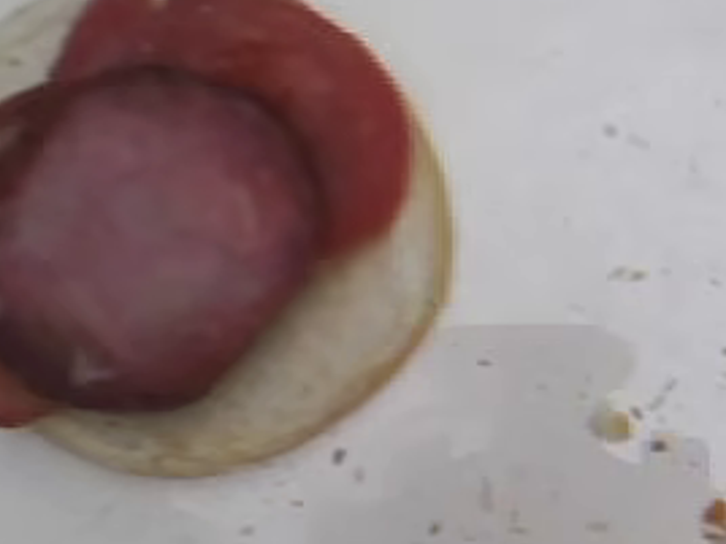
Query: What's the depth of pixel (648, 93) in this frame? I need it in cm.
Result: Maybe 24.5 centimeters.
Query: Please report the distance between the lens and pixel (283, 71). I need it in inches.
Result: Around 9.1 inches.
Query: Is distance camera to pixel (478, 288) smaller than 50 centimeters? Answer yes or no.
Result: yes
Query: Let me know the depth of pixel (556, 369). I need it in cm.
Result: Roughly 24.4 centimeters.
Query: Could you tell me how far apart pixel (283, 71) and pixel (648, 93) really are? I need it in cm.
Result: About 6.8 centimeters.
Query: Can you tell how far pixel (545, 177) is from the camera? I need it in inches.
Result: 9.7 inches.
